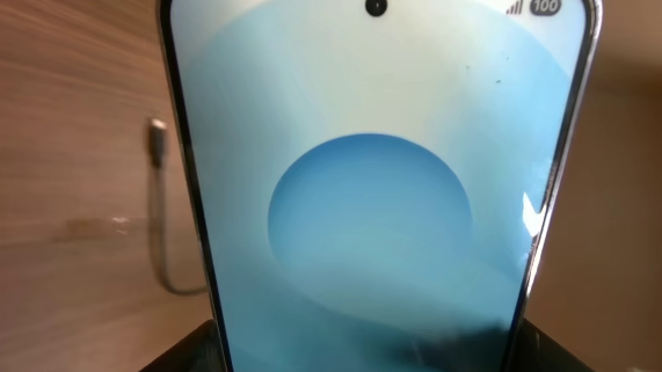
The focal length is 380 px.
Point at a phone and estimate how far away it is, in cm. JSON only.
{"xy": [378, 107], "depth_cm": 6.8}
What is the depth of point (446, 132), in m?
0.07
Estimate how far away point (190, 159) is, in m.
0.07
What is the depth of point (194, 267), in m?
0.39
